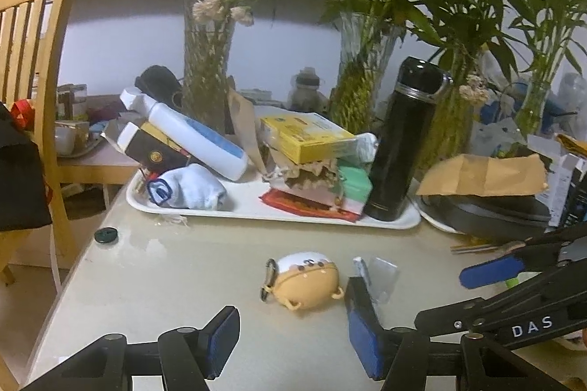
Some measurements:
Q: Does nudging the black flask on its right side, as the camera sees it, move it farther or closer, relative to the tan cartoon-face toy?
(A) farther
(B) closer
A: B
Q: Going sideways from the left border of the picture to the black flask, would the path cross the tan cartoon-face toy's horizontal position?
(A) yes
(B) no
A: A
